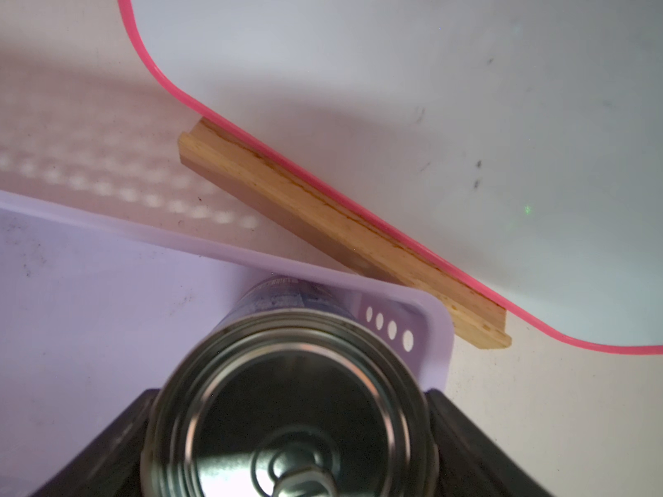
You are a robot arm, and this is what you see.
Tell me how far it is between point (119, 394) and the wooden stand at (342, 241). Answer in a sentence.
Answer: Between point (119, 394) and the wooden stand at (342, 241), the distance is 7.0 inches.
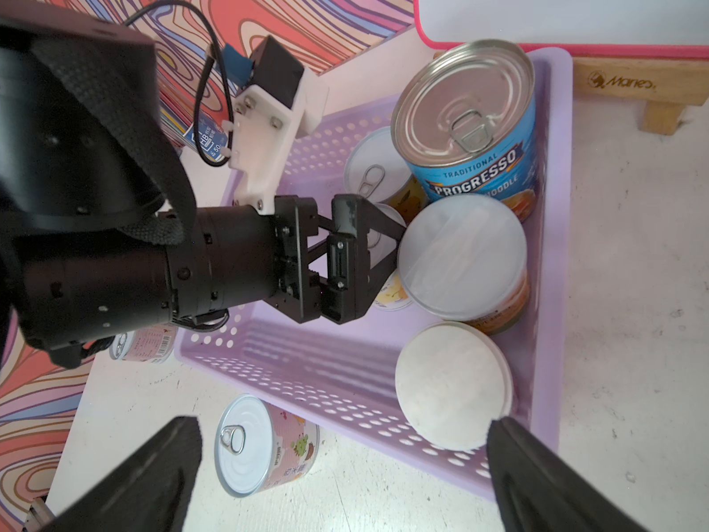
Tell me how far it is between point (197, 363) and the pale-lidded can at (453, 381). Answer in a sentence.
Answer: Between point (197, 363) and the pale-lidded can at (453, 381), the distance is 9.7 inches.
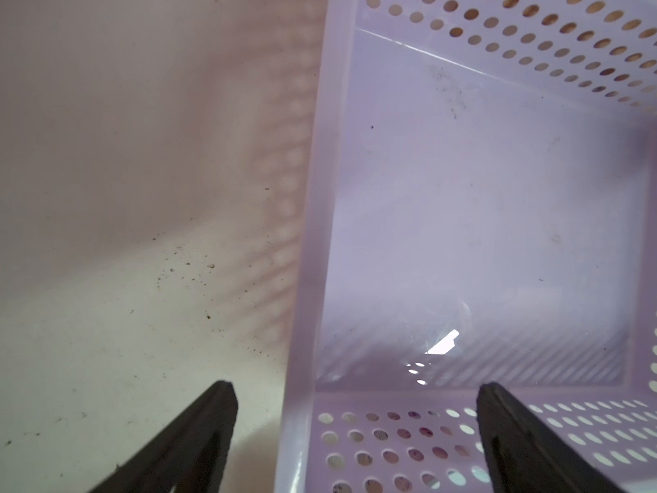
Tell me how far it is between point (564, 421) and point (107, 72). Answer in a sentence.
Answer: Between point (564, 421) and point (107, 72), the distance is 14.0 inches.
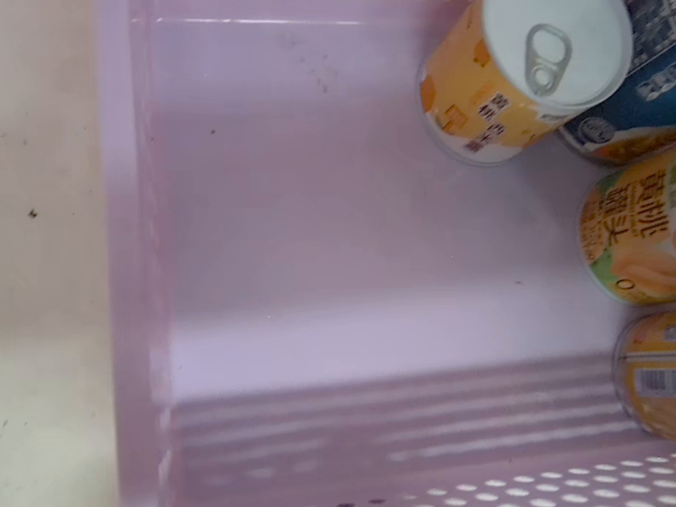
Tell me how far it is between the peach can at (643, 240) and point (253, 381). Answer in a sentence.
Answer: Between the peach can at (643, 240) and point (253, 381), the distance is 8.0 inches.
